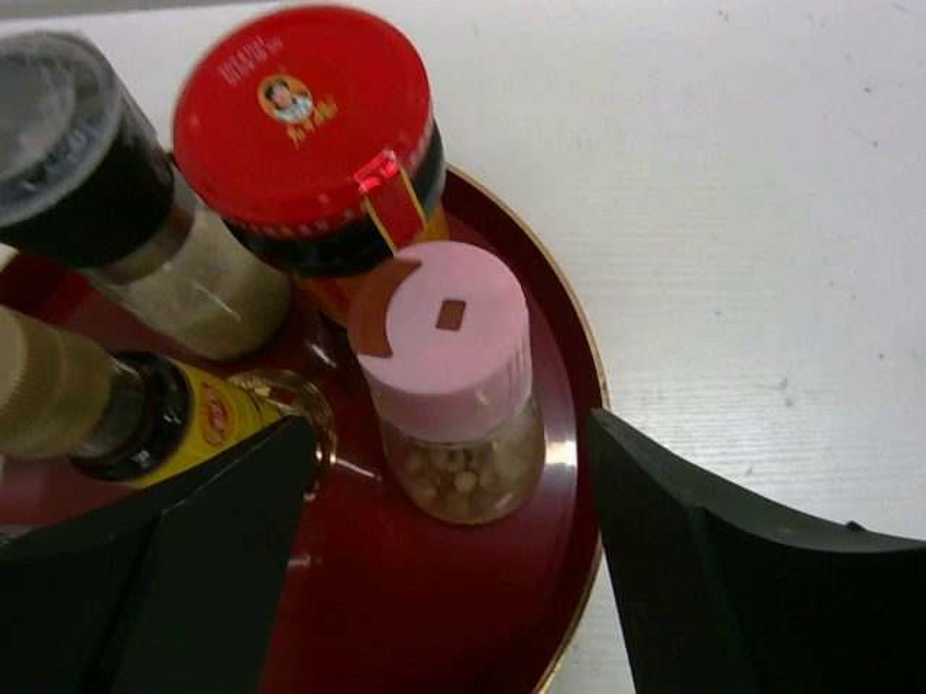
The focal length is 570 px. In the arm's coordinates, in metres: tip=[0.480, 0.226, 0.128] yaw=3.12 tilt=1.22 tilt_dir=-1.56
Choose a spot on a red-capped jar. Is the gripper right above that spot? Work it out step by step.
Red-capped jar: pixel (307, 138)
Where the gripper would land: (477, 477)
Offset right in the image ≈ -0.027 m
Offset up in the image ≈ 0.061 m
Image right, in the arm's axes = (cos(yaw), sin(yaw)) = (cos(3.12), sin(3.12)) = (-1.000, 0.022)
Image up, in the arm's axes = (-sin(yaw), cos(yaw)) = (-0.022, -1.000)
Move = offset right × image right + offset up × image up = -0.027 × (-1.000, 0.022) + 0.061 × (-0.022, -1.000) = (0.026, -0.062) m
Goal = tip + move = (0.480, 0.226) + (0.026, -0.062) = (0.506, 0.164) m
Distance to move = √(0.026² + (-0.062)²) = 0.067 m
Lined up (within 0.02 m)? 0.067 ≥ 0.02, so no
